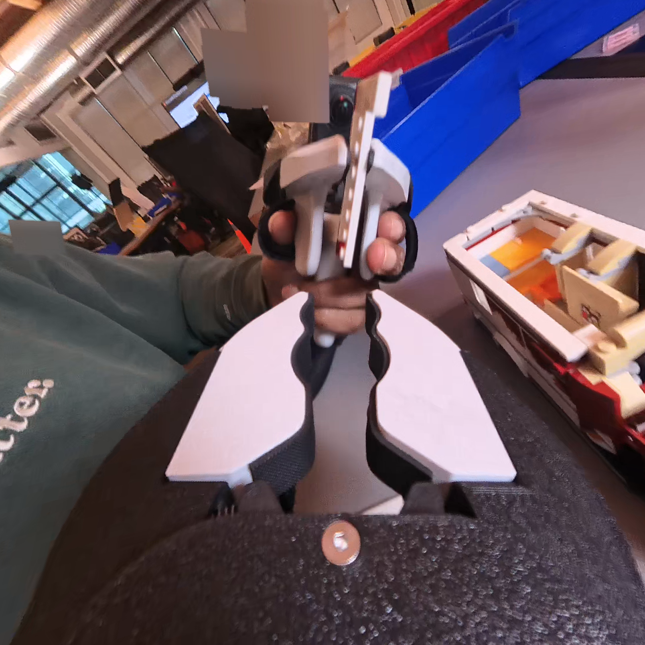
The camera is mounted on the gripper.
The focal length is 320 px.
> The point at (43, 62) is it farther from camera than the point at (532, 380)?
yes
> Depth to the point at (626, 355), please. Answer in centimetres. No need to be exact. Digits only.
11
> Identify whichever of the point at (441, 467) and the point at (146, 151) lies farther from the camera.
point at (146, 151)
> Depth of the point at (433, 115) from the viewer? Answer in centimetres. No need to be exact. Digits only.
34
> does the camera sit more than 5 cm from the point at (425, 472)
yes
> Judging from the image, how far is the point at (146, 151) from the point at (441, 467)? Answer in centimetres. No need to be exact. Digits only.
126
